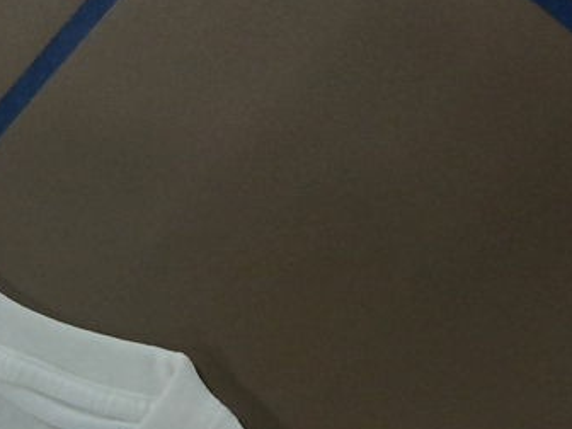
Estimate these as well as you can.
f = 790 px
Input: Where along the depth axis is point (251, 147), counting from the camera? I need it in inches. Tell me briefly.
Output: Roughly 11.4 inches from the viewpoint.
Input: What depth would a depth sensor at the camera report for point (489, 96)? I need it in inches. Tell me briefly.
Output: Roughly 11.1 inches.
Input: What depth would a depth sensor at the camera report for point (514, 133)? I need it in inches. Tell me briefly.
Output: I'd say 11.0 inches.
